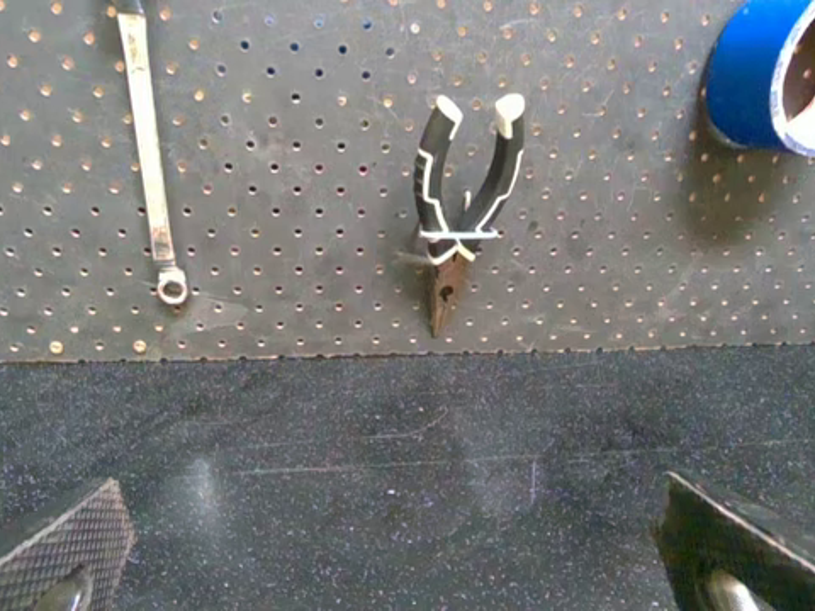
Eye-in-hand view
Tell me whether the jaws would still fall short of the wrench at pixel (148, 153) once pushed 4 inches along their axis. Yes.
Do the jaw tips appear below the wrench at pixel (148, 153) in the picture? Yes.
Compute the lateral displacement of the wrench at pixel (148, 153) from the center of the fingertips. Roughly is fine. 0.14 meters to the left.
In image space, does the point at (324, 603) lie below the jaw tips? Yes.
